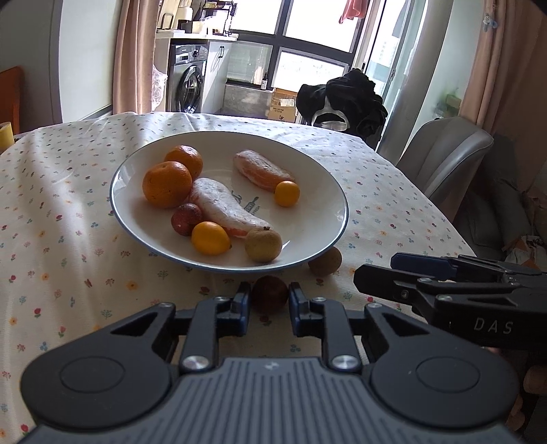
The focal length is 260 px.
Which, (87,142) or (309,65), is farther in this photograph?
(309,65)

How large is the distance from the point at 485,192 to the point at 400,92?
0.701 meters

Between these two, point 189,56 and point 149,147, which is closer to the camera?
point 149,147

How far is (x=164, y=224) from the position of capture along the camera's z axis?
7.66 inches

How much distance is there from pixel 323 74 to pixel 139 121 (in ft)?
8.735

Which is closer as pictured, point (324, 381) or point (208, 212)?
point (324, 381)

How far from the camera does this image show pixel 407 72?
0.970 m

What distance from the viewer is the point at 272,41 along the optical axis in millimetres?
2155

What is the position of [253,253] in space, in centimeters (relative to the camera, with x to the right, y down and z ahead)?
(-1.2, 1.8, 18.3)

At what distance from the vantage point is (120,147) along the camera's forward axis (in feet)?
0.981

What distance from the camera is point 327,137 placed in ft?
1.569

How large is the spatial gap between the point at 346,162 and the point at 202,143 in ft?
0.748

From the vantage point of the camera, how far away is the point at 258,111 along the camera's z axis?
264.5 centimetres

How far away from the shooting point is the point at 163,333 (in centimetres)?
7.4

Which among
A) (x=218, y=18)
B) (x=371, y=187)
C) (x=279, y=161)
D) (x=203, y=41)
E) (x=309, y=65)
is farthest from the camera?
(x=309, y=65)

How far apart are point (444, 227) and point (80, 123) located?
2.124ft

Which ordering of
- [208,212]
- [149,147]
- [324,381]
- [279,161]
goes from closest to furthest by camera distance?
[324,381], [208,212], [149,147], [279,161]

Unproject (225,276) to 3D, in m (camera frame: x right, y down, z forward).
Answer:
(-0.033, 0.036, 0.183)

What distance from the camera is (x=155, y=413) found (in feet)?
0.128

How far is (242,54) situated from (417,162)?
7.462 feet

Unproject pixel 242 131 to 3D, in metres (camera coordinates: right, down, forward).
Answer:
(-0.048, -0.165, 0.413)

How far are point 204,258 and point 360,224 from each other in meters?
0.176

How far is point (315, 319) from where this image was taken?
9.6cm
